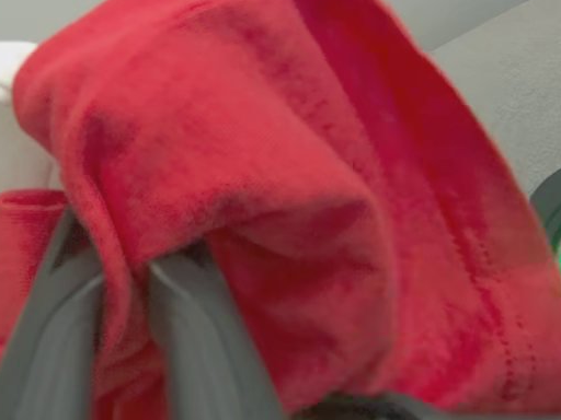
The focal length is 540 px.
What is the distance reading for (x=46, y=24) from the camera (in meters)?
0.599

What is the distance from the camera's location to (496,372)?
0.125m

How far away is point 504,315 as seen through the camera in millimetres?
129

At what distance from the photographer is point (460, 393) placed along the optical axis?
12.1 centimetres

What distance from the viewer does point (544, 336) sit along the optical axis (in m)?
0.129

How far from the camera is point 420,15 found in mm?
1165

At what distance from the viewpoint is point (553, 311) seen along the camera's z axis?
13.0cm

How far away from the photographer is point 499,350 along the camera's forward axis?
12.6cm
